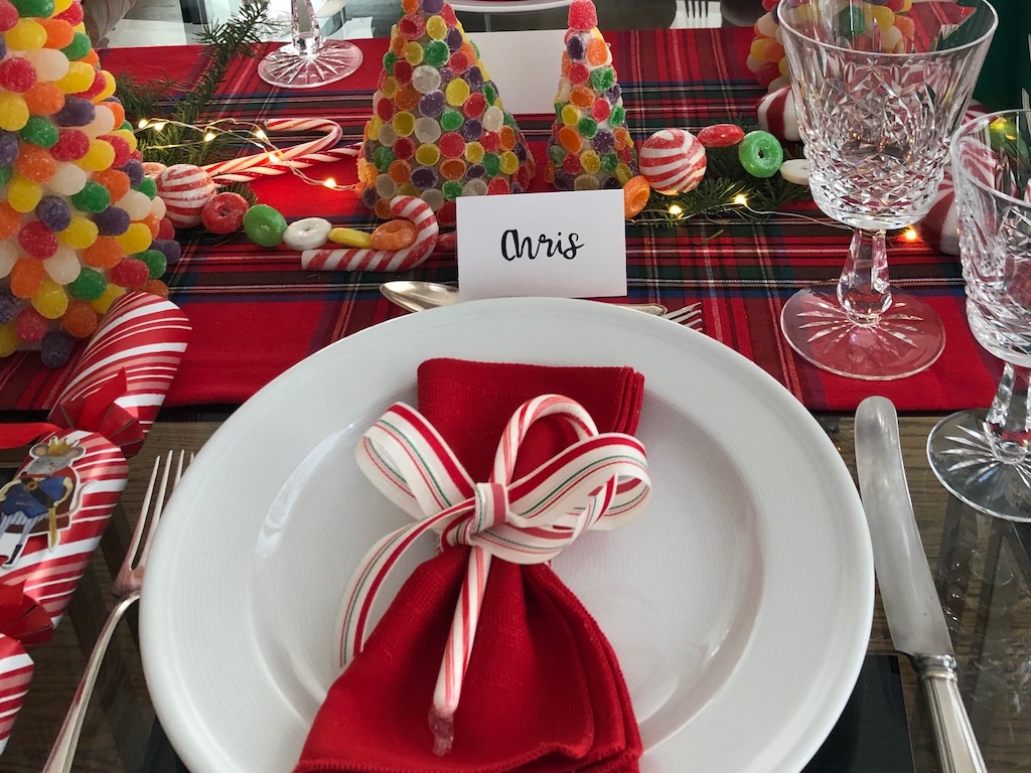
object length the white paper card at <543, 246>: 8.0 centimetres
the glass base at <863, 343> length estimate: 7.8 centimetres
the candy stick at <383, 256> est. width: 3.6 centimetres
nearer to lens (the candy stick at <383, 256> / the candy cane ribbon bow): the candy cane ribbon bow
